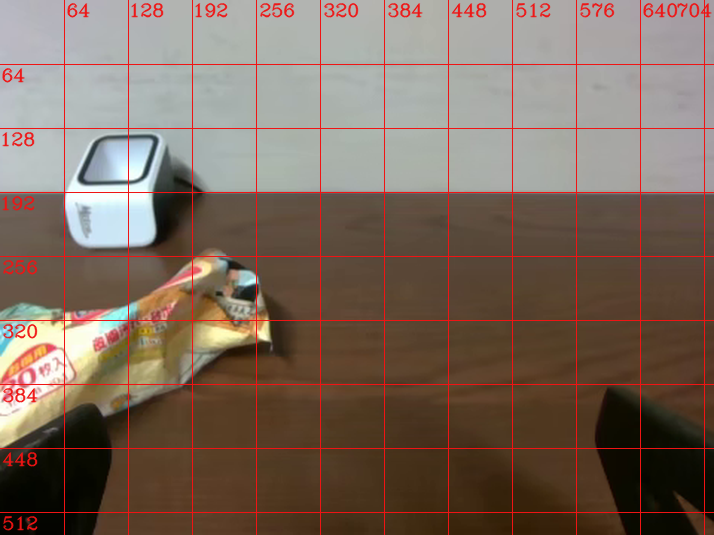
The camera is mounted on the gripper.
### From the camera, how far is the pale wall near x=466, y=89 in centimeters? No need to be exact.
55

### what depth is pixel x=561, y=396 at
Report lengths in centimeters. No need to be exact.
32

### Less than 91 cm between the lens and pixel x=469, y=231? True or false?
true

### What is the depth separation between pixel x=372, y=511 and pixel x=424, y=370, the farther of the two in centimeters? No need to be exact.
9

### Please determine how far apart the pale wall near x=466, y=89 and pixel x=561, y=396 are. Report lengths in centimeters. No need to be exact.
36

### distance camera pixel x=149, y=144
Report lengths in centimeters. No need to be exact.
51

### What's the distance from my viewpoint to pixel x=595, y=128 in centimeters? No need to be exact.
57

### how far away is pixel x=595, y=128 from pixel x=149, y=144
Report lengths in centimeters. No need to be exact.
51

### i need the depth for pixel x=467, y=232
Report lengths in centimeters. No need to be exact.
52

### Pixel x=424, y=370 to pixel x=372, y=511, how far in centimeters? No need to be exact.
11

